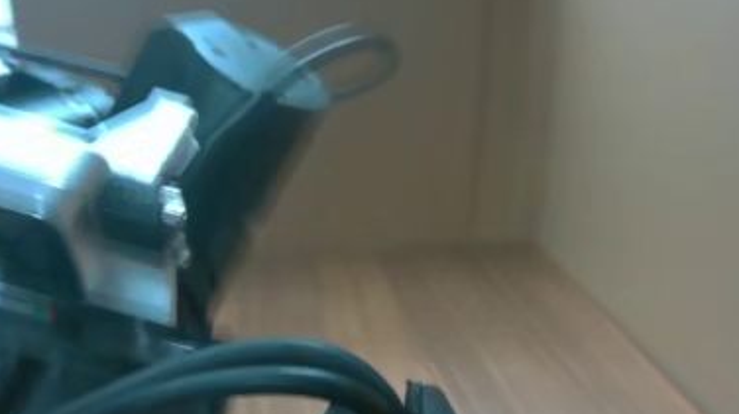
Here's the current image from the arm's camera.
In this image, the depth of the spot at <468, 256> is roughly 102.7 cm.
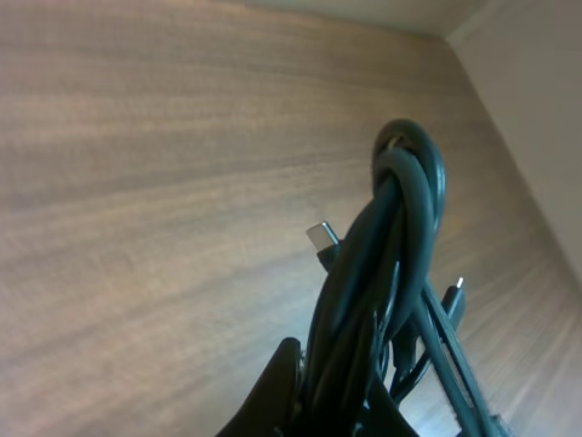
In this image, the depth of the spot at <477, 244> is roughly 58.8 cm.
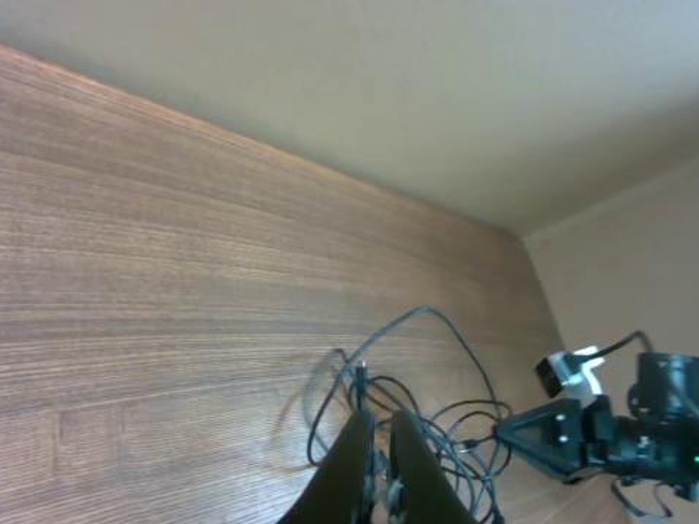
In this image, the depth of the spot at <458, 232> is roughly 83.5 cm.
